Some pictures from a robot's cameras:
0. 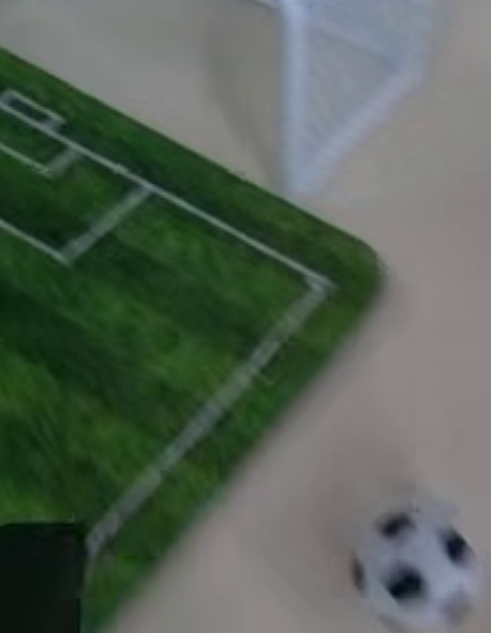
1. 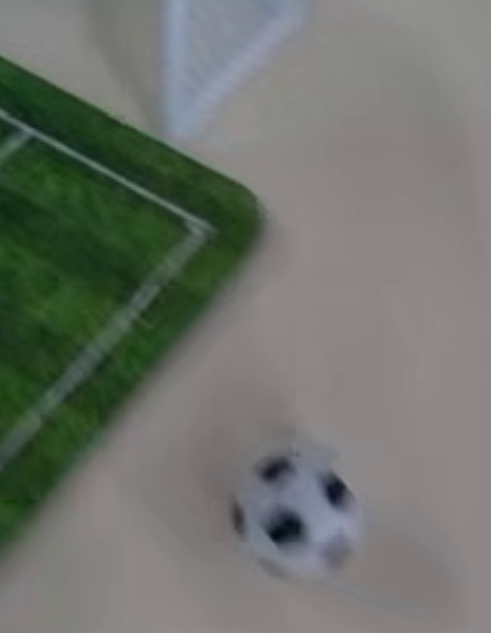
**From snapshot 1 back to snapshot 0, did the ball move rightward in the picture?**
Yes.

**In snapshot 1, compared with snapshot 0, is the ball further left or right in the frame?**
Left.

